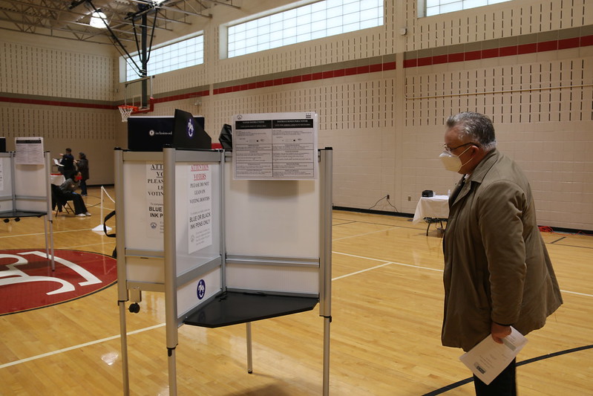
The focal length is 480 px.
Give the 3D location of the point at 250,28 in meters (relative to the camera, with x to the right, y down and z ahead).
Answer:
(-1.41, -5.17, 14.67)

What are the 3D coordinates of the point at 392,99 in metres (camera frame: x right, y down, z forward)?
(2.29, -2.34, 11.38)

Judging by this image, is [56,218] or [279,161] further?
[56,218]

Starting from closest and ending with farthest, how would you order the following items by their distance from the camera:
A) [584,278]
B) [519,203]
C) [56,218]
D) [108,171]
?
[519,203]
[584,278]
[56,218]
[108,171]

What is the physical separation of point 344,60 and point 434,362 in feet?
32.7

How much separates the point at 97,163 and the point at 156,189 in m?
19.7

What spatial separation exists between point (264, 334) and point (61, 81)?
18792 mm

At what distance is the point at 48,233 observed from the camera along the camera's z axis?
905cm

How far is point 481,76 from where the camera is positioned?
9969 millimetres

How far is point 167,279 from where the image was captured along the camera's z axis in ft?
6.68

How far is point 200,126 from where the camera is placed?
242cm

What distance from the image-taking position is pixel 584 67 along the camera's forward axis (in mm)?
8734

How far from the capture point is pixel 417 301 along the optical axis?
4.83 m

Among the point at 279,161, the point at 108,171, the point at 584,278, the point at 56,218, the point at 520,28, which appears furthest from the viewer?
the point at 108,171

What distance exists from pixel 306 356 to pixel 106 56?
20313 mm

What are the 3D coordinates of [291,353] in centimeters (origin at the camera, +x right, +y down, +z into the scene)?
(-4, 115, 354)

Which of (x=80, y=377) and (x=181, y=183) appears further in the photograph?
(x=80, y=377)

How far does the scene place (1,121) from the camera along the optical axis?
1809 cm

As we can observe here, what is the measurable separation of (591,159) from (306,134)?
841 cm

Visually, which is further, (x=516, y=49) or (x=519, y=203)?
(x=516, y=49)

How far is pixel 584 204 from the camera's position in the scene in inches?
353

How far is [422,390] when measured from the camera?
9.66 ft

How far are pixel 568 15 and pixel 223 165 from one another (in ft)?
29.1
